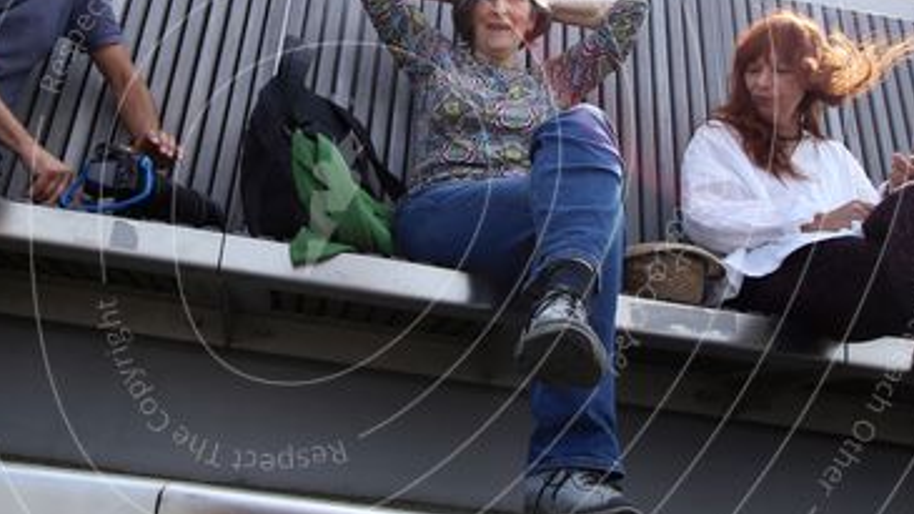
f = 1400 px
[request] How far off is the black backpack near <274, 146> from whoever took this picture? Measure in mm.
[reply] 2477 mm
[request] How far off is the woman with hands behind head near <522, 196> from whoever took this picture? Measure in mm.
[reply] 2125 mm
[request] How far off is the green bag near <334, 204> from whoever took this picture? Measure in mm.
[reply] 2368 mm
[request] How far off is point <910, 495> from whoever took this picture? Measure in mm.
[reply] 2730 mm
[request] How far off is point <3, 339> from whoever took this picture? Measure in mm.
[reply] 2690 mm
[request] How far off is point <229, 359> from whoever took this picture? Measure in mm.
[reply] 2714 mm
